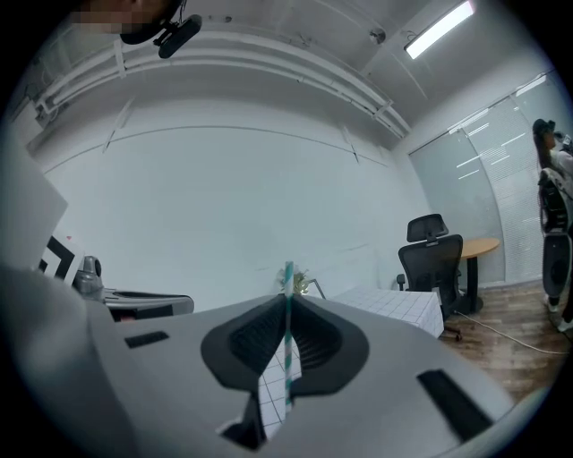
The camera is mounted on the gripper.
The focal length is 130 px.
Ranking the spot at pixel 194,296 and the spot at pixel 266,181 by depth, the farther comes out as the spot at pixel 266,181.
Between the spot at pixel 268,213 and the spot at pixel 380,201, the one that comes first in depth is the spot at pixel 268,213.
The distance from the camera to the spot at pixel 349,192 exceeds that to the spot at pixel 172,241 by 25 in.
